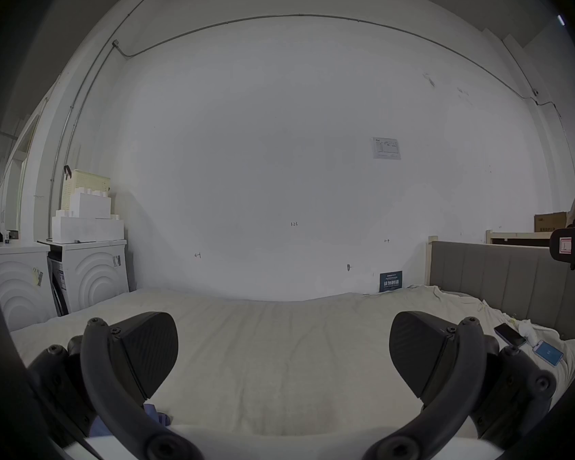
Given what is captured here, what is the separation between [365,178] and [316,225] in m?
0.46

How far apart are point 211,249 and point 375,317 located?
1.04 meters

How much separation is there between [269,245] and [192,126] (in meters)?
1.06

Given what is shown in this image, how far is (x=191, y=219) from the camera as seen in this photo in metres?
1.21

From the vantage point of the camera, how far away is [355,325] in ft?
2.43

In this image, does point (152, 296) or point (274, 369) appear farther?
point (152, 296)

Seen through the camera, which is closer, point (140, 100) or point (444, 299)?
point (444, 299)

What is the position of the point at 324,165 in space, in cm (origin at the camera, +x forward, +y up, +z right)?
(118.6, 41.1, 23.9)

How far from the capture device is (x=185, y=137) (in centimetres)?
120.2

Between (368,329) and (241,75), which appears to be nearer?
(368,329)

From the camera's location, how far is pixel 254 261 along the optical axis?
47.17 inches

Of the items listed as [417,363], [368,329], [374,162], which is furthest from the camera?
[374,162]

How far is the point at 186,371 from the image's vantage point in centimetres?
42.8

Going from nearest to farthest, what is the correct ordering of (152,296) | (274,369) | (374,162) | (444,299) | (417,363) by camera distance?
(417,363) < (274,369) < (444,299) < (152,296) < (374,162)

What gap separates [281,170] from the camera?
46.92 inches

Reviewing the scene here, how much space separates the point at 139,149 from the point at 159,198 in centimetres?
53.5

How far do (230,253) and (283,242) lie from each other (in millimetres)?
349

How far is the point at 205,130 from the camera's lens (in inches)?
47.13

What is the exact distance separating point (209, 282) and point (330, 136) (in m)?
1.28

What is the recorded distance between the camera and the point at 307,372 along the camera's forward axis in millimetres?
476

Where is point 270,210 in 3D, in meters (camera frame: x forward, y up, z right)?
(1.196, 0.121, -0.104)

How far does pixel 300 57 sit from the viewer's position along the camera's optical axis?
1173 millimetres

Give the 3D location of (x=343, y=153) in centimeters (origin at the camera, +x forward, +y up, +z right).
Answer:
(118.2, 50.1, 37.6)
